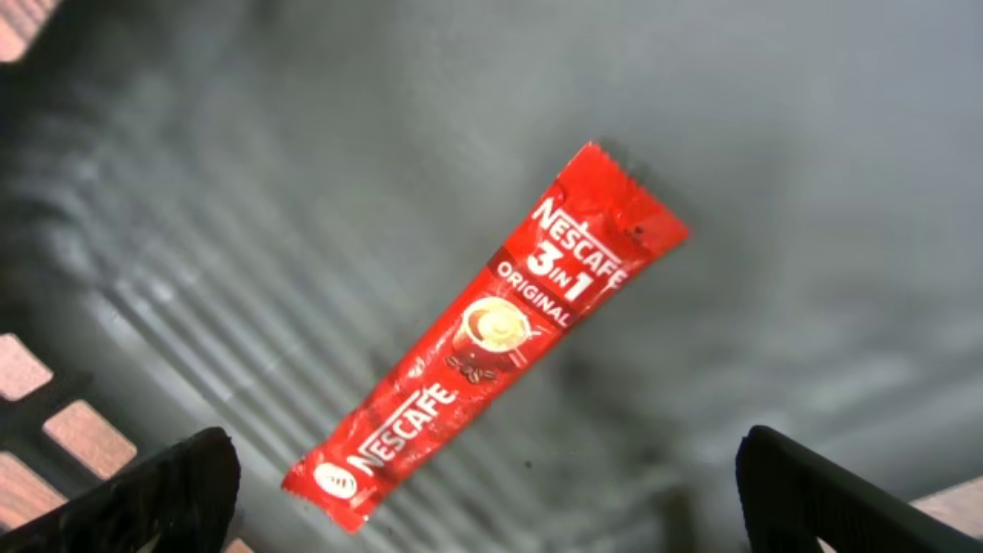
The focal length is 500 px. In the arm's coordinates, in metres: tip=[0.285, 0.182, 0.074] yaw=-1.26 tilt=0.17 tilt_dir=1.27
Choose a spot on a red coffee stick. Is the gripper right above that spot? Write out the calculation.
Red coffee stick: at (599, 229)
Spot straight below the gripper: (515, 334)
Offset right in the image ≈ 0.021 m
Offset up in the image ≈ 0.031 m
Image right, in the arm's axes = (cos(yaw), sin(yaw)) = (cos(-1.26), sin(-1.26)) = (0.306, -0.952)
Image up, in the arm's axes = (-sin(yaw), cos(yaw)) = (0.952, 0.306)
Move = offset right × image right + offset up × image up = 0.021 × (0.306, -0.952) + 0.031 × (0.952, 0.306) = (0.036, -0.011) m
New position = tip + move = (0.285, 0.182) + (0.036, -0.011) = (0.321, 0.171) m
Distance to move = √(0.036² + (-0.011)²) = 0.038 m
Lined up (within 0.02 m)? 0.038 ≥ 0.02, so no
